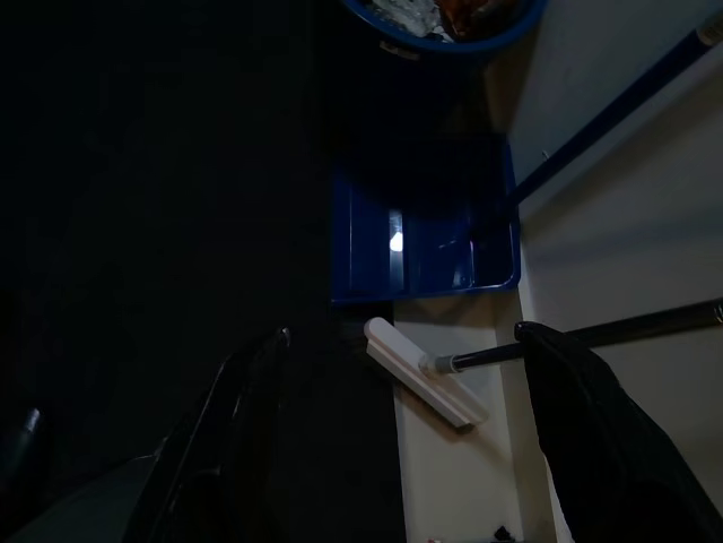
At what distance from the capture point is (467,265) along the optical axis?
848 mm

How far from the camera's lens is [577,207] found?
1.888ft

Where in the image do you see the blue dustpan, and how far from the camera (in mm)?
(423,242), 854 mm

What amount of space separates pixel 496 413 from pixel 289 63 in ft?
2.514

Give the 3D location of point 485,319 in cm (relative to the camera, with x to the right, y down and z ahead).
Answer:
(22.6, 9.8, 84.4)

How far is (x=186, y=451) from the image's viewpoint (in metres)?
0.071

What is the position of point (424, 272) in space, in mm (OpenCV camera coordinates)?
(113, 11, 838)

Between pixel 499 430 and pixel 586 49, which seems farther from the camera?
pixel 499 430

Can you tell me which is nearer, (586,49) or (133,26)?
(586,49)

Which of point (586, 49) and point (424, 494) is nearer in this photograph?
point (586, 49)

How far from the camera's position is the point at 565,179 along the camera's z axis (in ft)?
1.963

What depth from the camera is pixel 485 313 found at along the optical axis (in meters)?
0.845

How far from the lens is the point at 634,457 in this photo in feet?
0.226

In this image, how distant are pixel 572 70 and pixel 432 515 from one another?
27.02 inches

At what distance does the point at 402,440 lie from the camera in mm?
763

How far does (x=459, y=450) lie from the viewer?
30.60 inches

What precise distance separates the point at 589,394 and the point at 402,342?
62.9cm

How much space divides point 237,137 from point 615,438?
86.4 cm
